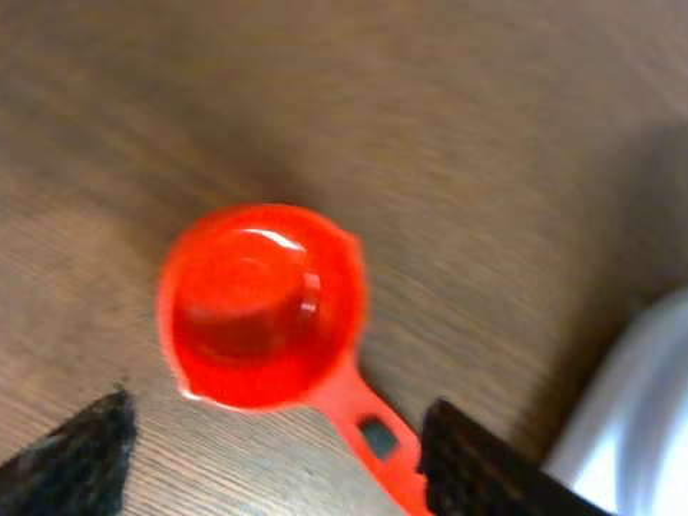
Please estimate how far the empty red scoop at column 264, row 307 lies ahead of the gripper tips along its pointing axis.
About 59 mm
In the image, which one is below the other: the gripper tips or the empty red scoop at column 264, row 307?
The gripper tips
